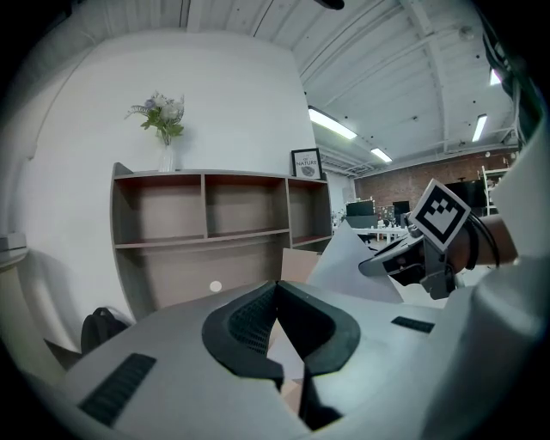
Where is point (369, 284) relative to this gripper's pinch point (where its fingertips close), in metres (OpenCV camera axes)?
(0.157, 0.061, 0.076)

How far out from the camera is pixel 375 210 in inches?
89.80

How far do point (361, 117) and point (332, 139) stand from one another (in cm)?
93.3

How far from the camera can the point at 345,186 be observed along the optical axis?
16.172ft

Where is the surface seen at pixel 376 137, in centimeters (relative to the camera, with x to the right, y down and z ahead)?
(268.5, -218.2, 257.3)

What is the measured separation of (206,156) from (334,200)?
15.961 ft

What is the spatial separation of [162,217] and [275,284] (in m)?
0.542

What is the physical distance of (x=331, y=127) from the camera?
1.782 m

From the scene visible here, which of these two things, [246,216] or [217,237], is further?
[246,216]

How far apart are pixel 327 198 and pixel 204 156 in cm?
62.2

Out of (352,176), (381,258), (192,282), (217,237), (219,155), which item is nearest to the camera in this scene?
(381,258)

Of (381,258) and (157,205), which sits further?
(157,205)

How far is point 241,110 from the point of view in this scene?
0.562 meters

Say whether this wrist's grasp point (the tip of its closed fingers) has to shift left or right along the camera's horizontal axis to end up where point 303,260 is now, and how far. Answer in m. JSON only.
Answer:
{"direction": "right", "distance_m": 0.100}

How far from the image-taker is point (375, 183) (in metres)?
4.573

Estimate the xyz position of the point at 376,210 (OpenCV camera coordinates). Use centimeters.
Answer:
(202.6, -16.6, 220.7)

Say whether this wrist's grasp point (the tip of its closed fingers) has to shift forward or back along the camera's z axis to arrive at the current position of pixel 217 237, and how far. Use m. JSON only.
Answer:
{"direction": "forward", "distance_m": 0.284}

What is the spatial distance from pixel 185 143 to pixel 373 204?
293.1cm

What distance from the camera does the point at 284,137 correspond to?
678 millimetres

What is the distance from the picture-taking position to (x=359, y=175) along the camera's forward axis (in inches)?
191.16

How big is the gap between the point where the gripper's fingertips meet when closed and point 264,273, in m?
0.545

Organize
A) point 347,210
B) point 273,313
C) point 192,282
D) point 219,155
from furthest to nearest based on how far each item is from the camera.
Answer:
1. point 347,210
2. point 219,155
3. point 192,282
4. point 273,313

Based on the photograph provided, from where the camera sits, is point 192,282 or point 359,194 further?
point 359,194

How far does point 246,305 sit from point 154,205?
569 mm

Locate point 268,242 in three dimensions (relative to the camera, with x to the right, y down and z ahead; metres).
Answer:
(-0.033, 0.114, 0.619)

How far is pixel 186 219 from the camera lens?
45.9 centimetres

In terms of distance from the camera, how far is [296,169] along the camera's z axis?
674mm
